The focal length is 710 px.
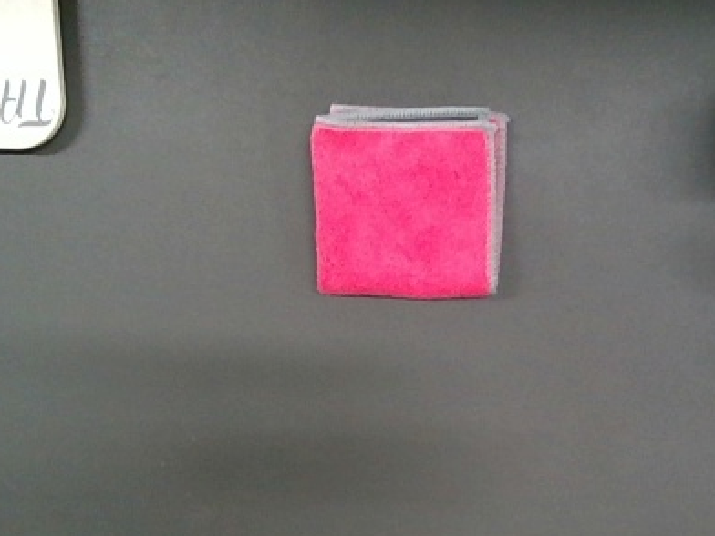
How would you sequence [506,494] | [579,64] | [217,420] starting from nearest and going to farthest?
[579,64] < [506,494] < [217,420]

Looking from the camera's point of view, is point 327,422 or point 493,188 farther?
point 327,422

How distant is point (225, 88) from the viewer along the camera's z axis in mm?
494

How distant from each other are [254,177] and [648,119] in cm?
26.3

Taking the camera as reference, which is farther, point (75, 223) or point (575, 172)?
point (75, 223)

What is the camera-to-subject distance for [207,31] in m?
0.493

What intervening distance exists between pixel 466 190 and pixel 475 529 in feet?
0.788

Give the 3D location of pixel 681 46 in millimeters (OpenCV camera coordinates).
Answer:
(205, -141, 439)

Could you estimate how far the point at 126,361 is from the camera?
52.4cm

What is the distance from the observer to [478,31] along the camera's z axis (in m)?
0.461

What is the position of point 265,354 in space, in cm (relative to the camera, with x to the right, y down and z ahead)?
(-6.4, 6.2, 50.5)

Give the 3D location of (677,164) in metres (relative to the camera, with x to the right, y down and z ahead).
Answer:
(0.208, -0.067, 0.445)

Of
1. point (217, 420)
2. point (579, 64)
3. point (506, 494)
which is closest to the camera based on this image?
point (579, 64)

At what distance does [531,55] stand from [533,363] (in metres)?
0.202

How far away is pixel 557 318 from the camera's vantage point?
1.529 ft

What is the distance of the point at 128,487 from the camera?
0.532 m

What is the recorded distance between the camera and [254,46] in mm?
488

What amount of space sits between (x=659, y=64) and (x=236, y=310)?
0.326m

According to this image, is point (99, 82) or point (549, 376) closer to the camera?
point (549, 376)

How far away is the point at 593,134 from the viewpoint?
1.485 ft

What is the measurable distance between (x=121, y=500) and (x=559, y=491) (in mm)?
323

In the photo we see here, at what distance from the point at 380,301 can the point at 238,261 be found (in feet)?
0.336

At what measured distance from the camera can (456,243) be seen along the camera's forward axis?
1.512 ft
